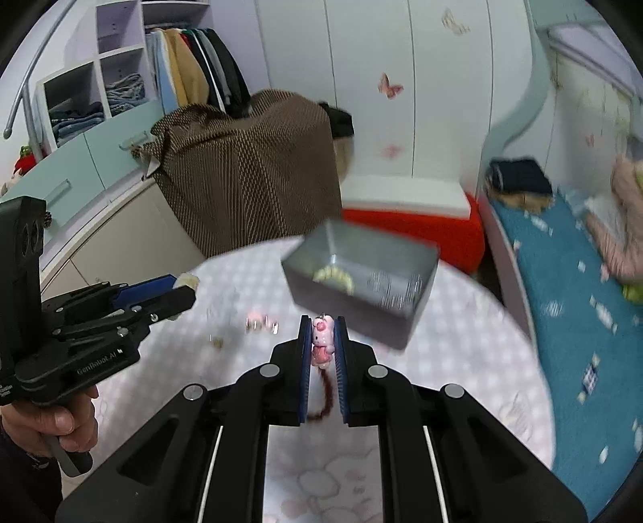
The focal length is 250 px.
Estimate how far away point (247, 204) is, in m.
0.666
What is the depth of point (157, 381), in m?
0.228
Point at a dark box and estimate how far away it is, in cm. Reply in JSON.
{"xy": [392, 269], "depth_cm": 29.6}
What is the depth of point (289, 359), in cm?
8.4
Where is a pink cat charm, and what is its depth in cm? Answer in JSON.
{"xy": [324, 324], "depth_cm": 13.5}
